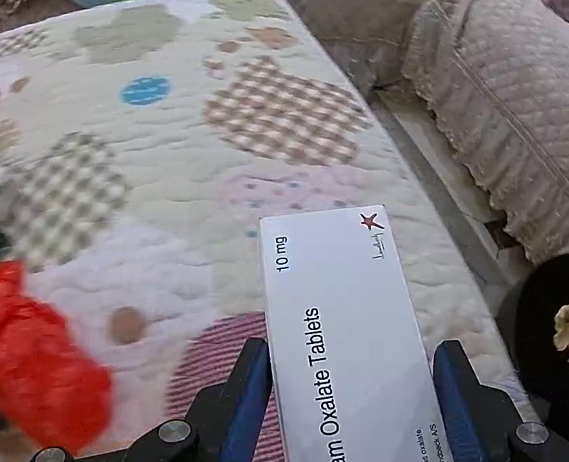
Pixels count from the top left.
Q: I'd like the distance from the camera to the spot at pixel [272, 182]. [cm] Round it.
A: Approximately 28cm.
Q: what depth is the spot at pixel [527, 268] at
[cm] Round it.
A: Looks like 83cm.
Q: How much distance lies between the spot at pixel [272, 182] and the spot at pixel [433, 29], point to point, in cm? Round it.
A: I get 94cm.
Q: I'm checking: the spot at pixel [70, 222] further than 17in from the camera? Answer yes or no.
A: No.
